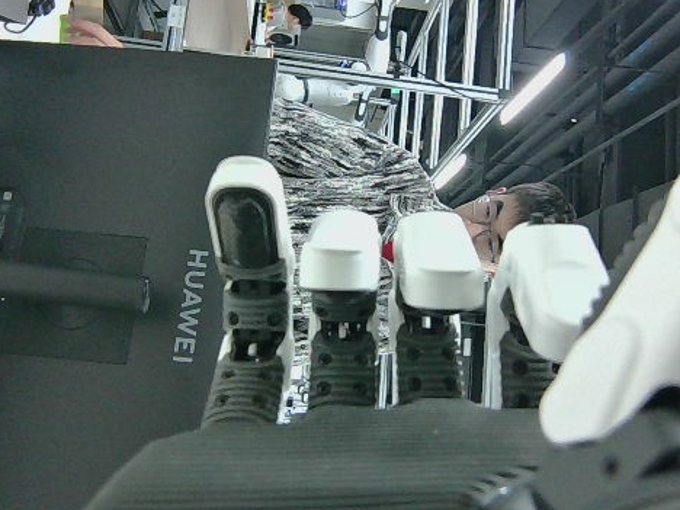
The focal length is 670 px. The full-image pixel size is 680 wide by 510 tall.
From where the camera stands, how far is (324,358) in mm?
213

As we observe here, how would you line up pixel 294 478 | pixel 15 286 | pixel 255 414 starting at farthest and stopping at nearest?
pixel 15 286
pixel 255 414
pixel 294 478

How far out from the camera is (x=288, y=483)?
0.158 m

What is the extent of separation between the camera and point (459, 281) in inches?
7.09

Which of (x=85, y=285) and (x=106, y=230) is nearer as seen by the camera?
(x=85, y=285)

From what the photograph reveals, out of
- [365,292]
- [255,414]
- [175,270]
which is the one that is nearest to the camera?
[255,414]

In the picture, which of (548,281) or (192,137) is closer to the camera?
(548,281)

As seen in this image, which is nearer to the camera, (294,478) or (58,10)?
(294,478)

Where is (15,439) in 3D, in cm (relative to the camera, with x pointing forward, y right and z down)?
(62.4, -29.4, 16.7)

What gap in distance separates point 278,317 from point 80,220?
53.2cm

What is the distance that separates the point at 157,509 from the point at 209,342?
492mm

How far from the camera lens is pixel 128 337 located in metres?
0.637

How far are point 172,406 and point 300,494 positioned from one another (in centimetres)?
49.9

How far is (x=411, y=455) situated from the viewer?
0.165 meters

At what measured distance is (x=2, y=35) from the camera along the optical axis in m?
0.978

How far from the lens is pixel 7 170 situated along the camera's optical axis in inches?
26.68

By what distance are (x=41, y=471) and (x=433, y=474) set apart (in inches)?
22.98

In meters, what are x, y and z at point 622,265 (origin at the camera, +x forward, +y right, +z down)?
(0.118, 0.050, 0.002)

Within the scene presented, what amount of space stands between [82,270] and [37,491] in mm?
207

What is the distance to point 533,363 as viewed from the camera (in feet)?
0.610

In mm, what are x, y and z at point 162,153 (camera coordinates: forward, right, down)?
(679, -179, -102)

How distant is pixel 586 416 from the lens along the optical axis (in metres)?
0.110

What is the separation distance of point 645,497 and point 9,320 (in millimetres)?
656
